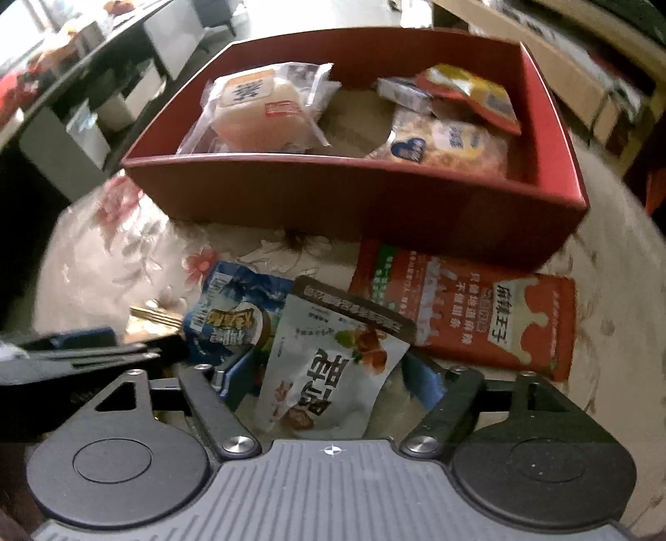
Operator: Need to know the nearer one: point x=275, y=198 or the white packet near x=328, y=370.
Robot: white packet near x=328, y=370
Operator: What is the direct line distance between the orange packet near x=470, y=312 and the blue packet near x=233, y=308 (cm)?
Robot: 12.6
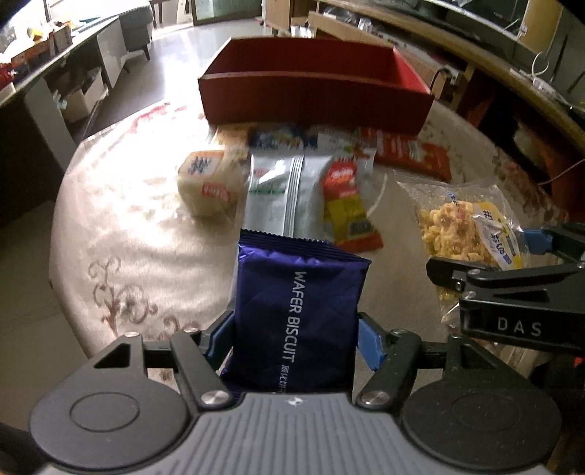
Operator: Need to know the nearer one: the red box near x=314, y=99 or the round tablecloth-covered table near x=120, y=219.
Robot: round tablecloth-covered table
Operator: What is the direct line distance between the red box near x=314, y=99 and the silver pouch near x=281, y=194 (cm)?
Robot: 15.4
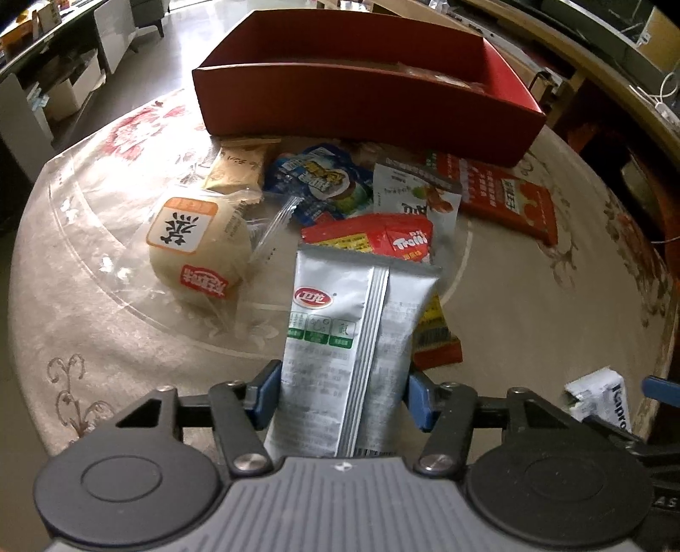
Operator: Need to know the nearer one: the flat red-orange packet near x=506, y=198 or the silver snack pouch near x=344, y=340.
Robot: silver snack pouch
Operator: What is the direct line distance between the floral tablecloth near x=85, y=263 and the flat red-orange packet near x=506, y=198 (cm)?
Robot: 31.7
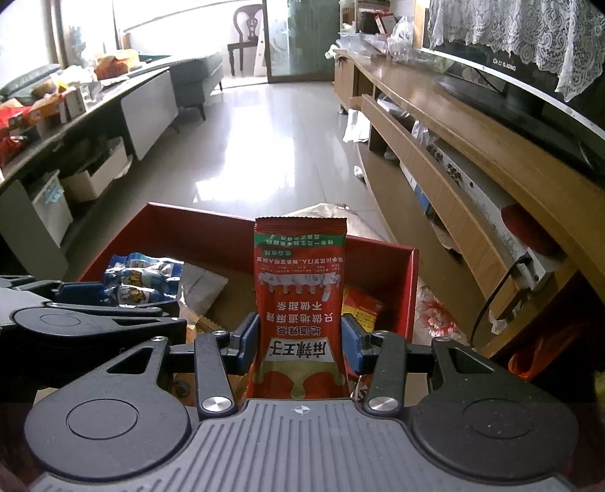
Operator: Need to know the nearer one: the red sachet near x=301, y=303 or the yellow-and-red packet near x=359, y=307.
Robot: red sachet
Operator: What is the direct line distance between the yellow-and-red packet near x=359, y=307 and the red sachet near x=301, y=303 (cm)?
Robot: 7.8
